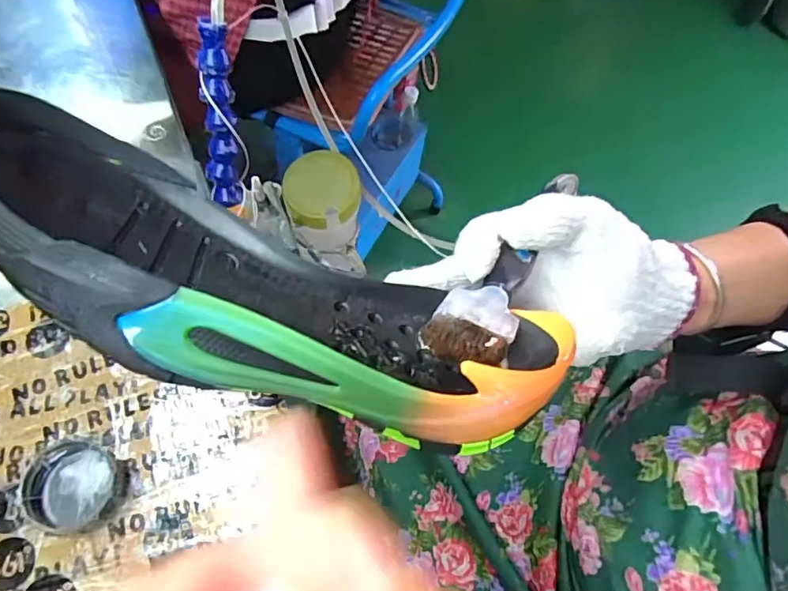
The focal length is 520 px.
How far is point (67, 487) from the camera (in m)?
0.343
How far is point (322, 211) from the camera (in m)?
0.488
